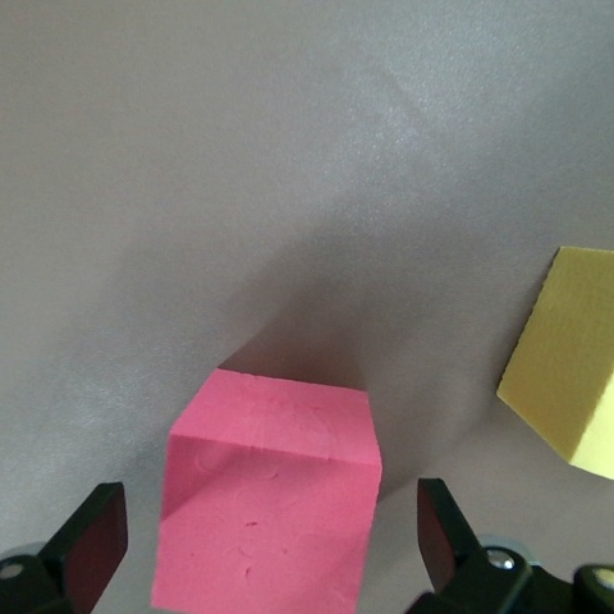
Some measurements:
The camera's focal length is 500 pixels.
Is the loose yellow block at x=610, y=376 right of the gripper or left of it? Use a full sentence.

For alignment with the loose yellow block at x=610, y=376, the direction of travel is right.

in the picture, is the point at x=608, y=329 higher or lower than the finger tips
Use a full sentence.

In the picture, the point at x=608, y=329 appears higher than the finger tips.

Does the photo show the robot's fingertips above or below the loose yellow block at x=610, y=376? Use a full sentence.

In the photo, the robot's fingertips are below the loose yellow block at x=610, y=376.

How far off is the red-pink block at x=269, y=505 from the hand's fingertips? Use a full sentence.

Measured at the fingertips, my distance to the red-pink block at x=269, y=505 is 2.3 cm.

